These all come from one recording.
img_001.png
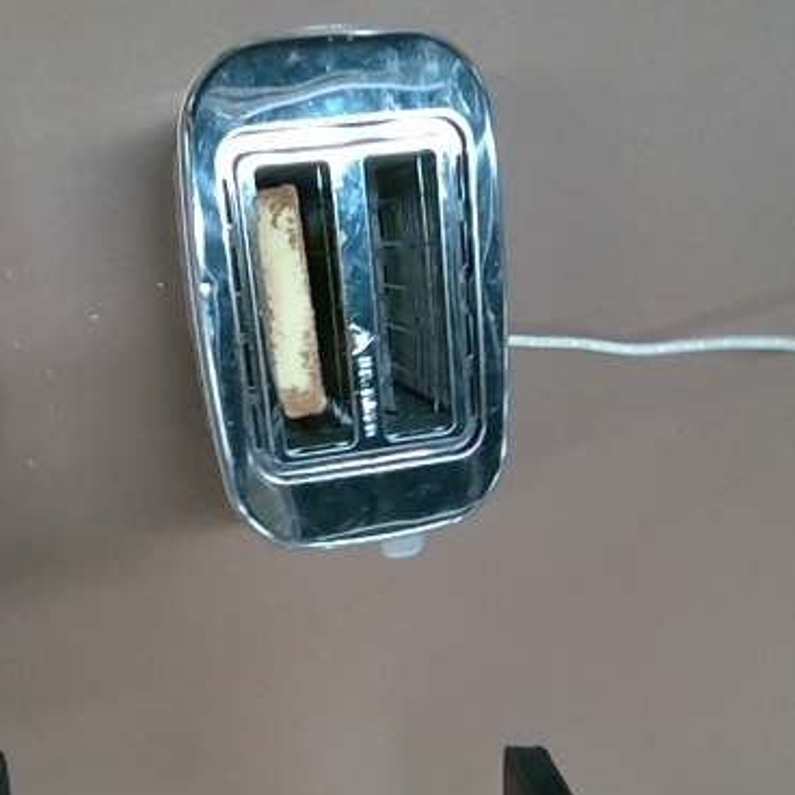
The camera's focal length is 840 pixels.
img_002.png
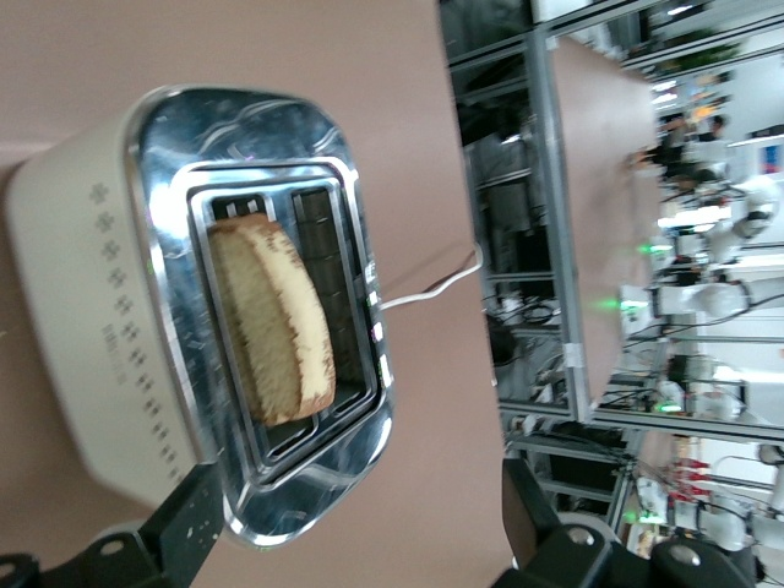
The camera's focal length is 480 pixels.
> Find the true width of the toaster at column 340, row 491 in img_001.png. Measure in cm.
15.7 cm
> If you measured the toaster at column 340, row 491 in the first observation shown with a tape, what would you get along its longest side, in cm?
24.4 cm
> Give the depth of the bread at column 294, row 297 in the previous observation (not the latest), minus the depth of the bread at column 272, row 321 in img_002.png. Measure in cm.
19.7 cm
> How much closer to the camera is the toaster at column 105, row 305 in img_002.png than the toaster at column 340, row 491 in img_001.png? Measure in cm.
19.6 cm
